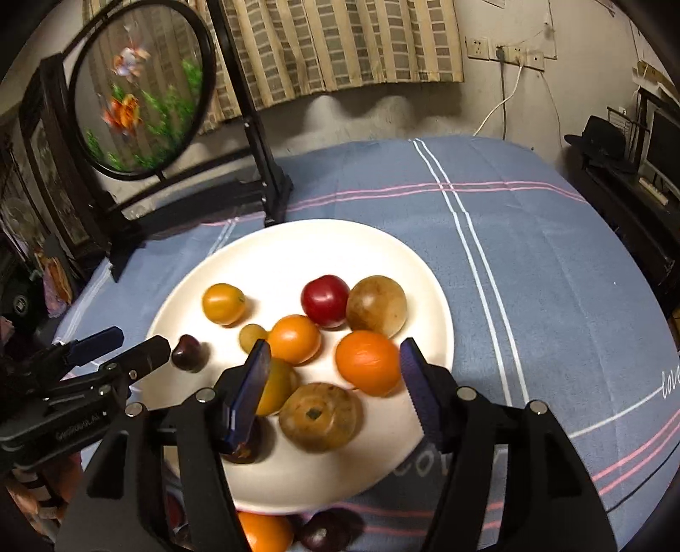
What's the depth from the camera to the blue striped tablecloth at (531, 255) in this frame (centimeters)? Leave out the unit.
19.0

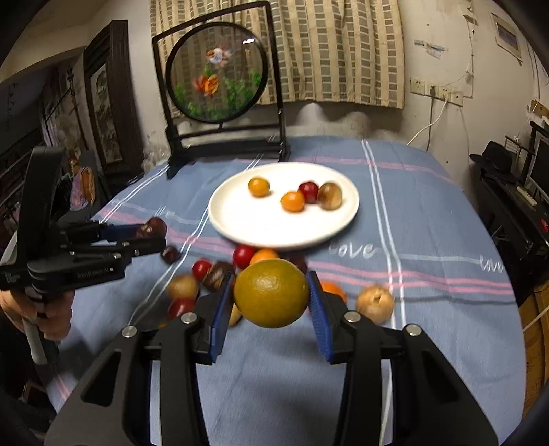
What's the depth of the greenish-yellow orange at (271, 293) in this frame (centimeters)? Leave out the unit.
9.5

